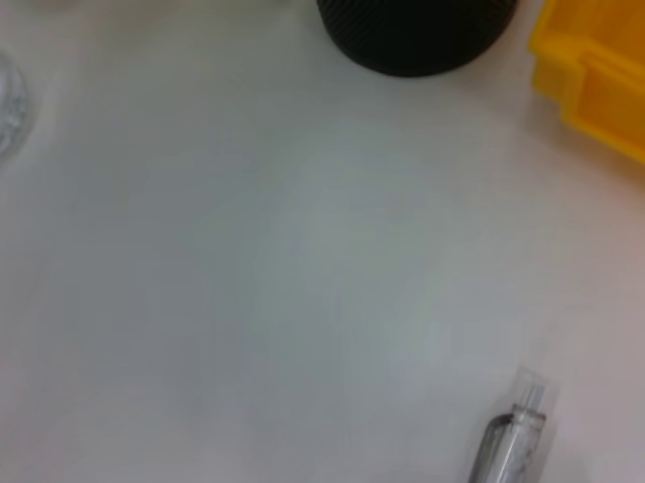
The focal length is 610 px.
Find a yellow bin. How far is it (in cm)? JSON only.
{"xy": [595, 81], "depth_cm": 16.8}
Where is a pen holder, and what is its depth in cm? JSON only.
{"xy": [413, 35], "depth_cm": 20.8}
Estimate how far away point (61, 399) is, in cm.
23.3
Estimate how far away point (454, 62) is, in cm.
22.7
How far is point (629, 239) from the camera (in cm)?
20.7
